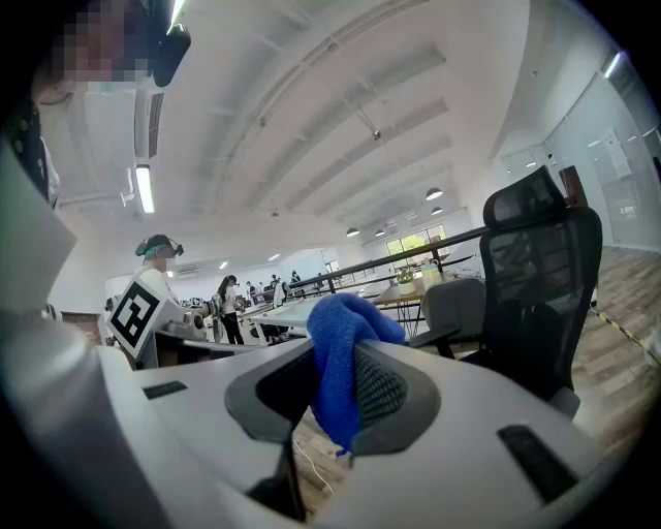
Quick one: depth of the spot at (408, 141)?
It's roughly 3.06 metres from the lens.
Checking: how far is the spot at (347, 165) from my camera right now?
3.61 metres or so.
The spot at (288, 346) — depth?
I'd say 0.08 metres.
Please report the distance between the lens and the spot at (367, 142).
It's roughly 3.06 metres from the lens.
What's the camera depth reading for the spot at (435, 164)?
It's roughly 3.87 metres from the lens.
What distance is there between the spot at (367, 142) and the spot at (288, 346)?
Around 4.19 metres, point to point.
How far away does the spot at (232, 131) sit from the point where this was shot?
The camera is 1.70 metres from the spot at (232, 131).
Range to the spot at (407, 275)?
1.03 metres.
